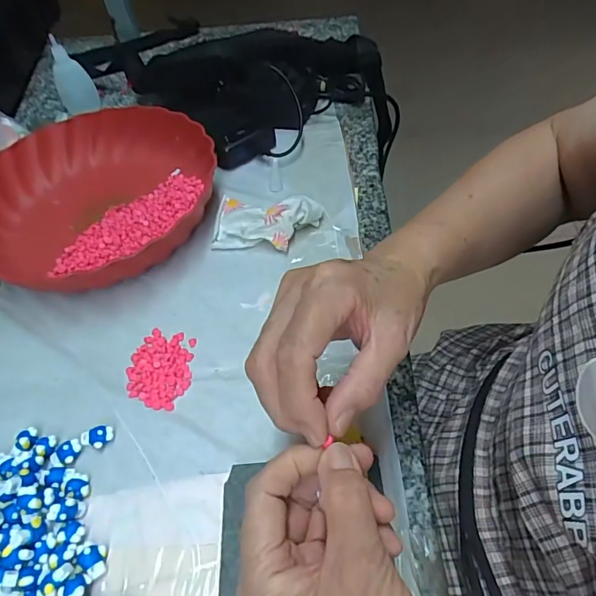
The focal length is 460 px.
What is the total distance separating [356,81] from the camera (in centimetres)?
59.2

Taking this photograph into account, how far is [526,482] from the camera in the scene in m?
0.240

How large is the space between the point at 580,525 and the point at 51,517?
0.959 feet

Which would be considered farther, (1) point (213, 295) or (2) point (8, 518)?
(1) point (213, 295)

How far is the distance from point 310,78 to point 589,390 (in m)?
0.474

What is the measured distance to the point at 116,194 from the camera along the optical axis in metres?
0.534

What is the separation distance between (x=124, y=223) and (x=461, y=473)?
1.250 feet

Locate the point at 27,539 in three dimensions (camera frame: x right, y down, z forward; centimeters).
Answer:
(-16.0, 14.3, 26.6)

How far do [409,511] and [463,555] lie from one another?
0.065 m

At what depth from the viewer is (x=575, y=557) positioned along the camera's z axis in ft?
0.708

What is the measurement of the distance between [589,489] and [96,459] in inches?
11.69

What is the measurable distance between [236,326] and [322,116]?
0.326 m

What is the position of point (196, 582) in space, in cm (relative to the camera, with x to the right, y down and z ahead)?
(-6.0, 16.8, 26.1)

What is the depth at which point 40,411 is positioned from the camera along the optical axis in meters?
0.340

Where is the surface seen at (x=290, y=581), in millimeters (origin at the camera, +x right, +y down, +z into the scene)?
(-3, 108, 167)

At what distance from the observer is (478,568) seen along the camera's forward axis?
29.7 centimetres

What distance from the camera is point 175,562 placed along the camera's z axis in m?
0.269

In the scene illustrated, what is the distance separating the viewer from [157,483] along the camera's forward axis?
11.84 inches

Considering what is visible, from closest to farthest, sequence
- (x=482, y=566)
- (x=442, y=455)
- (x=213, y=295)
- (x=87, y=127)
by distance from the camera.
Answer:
1. (x=482, y=566)
2. (x=442, y=455)
3. (x=213, y=295)
4. (x=87, y=127)

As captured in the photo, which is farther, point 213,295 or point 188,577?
point 213,295

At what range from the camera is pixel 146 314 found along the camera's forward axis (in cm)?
39.4

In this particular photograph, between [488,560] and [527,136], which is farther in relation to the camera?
[527,136]

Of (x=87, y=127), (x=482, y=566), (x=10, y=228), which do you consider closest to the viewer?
(x=482, y=566)
